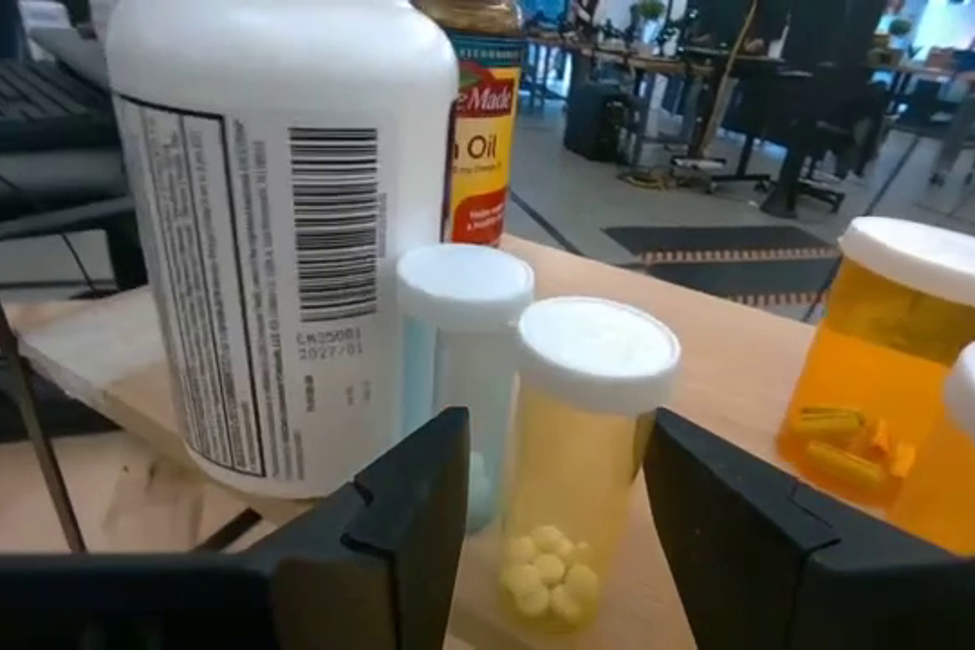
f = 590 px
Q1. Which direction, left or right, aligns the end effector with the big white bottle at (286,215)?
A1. Confirmed: left.

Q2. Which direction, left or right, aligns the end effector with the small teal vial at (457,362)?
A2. Confirmed: left.

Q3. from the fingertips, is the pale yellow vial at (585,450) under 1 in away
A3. yes

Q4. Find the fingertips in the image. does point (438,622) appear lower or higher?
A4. Point (438,622) is lower in the image.

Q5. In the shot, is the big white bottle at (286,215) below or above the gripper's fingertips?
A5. The big white bottle at (286,215) appears above the gripper's fingertips in the shot.

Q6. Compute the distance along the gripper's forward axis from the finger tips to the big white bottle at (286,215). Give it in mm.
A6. Roughly 6 mm ahead of the tips.

